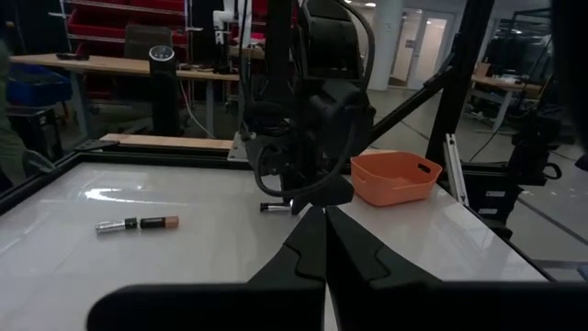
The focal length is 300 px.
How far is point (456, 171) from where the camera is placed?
0.597 meters

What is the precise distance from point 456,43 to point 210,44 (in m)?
3.108

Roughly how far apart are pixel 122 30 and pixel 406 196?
3.693m

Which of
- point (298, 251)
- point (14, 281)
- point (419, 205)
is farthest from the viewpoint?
point (419, 205)

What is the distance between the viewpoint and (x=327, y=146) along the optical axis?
31.5 cm

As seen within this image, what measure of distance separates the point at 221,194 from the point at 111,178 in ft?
0.674

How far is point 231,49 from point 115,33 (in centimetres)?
150.0

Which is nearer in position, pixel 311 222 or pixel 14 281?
pixel 311 222

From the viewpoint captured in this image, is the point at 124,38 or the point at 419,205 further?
the point at 124,38

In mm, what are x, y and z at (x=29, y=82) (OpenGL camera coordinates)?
(-2544, 821, -2809)

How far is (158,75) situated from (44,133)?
1.152 metres

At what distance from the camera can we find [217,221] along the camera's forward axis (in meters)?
0.441

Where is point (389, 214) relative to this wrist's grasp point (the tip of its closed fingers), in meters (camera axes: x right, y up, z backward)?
(0.147, -0.059, -0.392)

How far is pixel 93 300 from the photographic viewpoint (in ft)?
0.968

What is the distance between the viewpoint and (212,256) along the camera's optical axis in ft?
1.211

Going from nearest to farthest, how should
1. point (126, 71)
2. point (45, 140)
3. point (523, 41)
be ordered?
point (45, 140) → point (126, 71) → point (523, 41)

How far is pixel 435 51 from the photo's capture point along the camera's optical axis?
471.8 cm

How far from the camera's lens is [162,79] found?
1532mm

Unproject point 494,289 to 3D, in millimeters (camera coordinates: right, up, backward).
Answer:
(23, -14, -35)

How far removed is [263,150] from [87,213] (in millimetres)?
277

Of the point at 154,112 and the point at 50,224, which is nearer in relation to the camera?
the point at 50,224

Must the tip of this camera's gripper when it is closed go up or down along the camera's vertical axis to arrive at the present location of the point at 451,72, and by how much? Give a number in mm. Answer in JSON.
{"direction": "up", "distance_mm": 205}

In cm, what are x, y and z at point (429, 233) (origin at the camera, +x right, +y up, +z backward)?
(20.7, -10.2, -45.9)

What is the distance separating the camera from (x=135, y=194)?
489 mm

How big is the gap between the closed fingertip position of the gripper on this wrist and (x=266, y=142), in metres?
0.295

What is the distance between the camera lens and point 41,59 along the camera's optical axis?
264.0cm

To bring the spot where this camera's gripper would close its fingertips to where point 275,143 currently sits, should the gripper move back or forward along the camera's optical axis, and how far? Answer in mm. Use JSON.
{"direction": "forward", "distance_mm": 285}
